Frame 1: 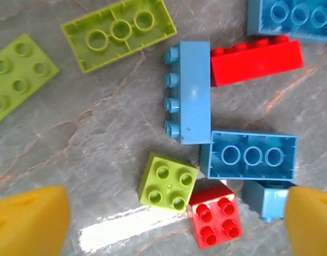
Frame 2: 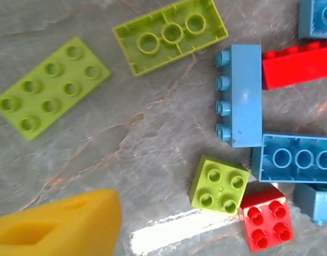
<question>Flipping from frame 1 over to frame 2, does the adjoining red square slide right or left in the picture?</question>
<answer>right</answer>
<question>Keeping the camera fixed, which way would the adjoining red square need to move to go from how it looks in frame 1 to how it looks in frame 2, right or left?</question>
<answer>right</answer>
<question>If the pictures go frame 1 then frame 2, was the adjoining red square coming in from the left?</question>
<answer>yes</answer>
